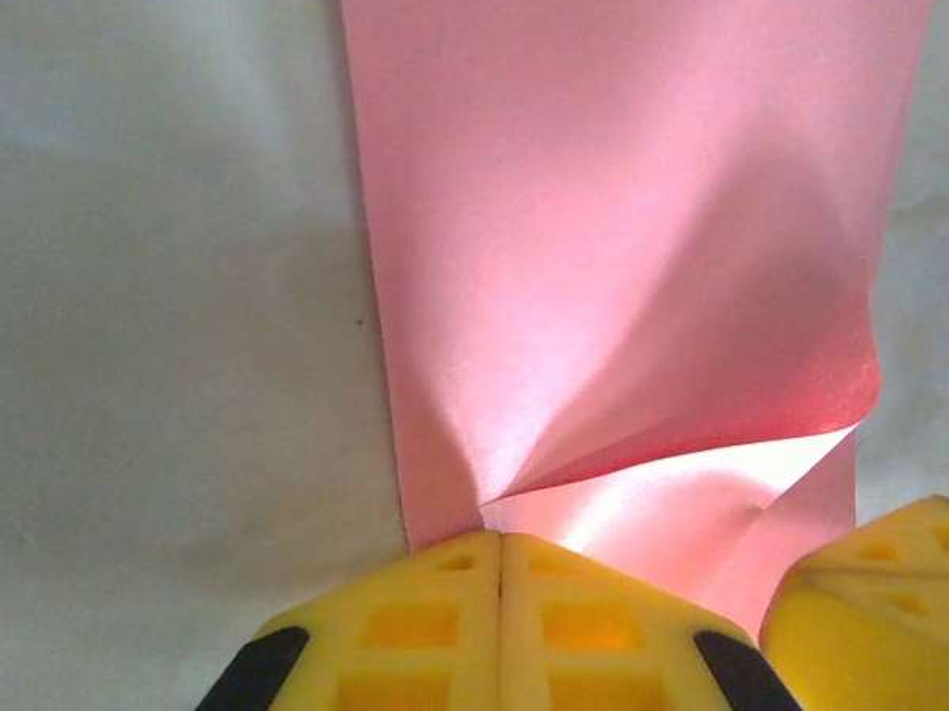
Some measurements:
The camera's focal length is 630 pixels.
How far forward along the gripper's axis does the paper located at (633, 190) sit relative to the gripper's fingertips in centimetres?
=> That'd be 1.5 cm.
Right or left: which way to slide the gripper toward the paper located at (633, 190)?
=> My answer: right.
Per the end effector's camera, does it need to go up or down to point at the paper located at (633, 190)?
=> Shift up.
